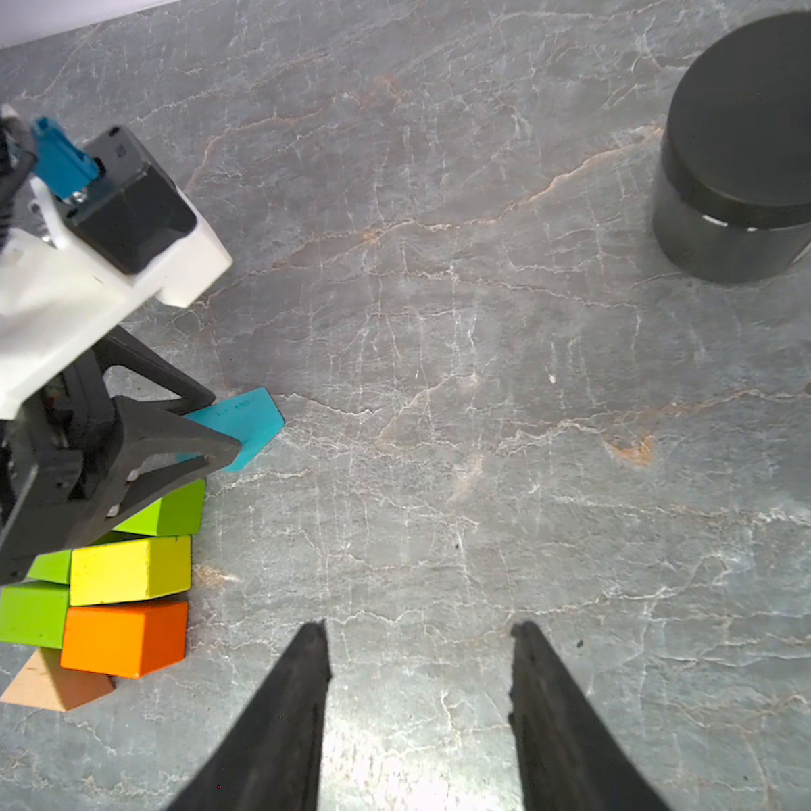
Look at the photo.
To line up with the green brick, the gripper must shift left.
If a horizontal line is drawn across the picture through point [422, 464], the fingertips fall below it.
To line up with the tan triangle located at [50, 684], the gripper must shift left.
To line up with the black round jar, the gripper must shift right.
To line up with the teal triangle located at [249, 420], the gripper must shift left.
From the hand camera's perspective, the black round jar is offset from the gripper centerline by 8.9 cm up.
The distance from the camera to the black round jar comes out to 15.3 cm.
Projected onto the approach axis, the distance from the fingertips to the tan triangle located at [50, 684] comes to 9.3 cm.
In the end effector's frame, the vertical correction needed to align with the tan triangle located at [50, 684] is 15.8 cm down.
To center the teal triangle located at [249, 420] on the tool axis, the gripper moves 9.2 cm left and 3.6 cm down.
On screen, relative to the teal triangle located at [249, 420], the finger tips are lower.
